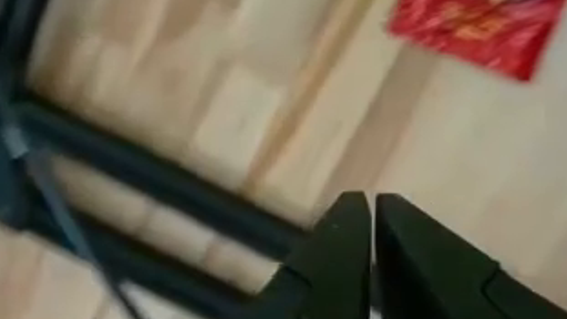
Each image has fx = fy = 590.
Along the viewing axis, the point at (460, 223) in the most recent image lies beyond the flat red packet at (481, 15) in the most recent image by 0.045 metres.
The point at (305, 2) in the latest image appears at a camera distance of 0.314 metres.
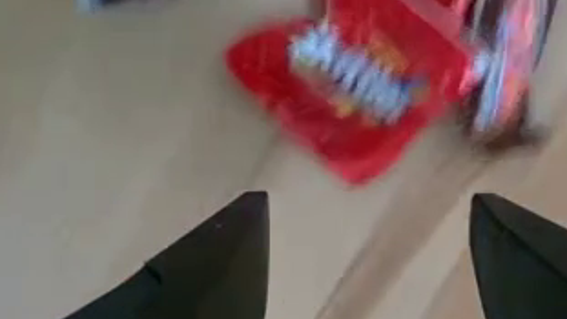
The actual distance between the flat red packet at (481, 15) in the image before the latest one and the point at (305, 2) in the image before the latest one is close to 0.094 metres.
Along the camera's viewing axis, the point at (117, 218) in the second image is 0.230 metres out.
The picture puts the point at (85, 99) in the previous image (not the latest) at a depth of 0.347 metres.
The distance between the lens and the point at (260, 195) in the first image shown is 0.352 metres.
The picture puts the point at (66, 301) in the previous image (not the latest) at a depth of 0.386 metres.
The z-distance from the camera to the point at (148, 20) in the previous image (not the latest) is 0.328 metres.
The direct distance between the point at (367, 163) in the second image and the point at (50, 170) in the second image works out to 0.119 metres.
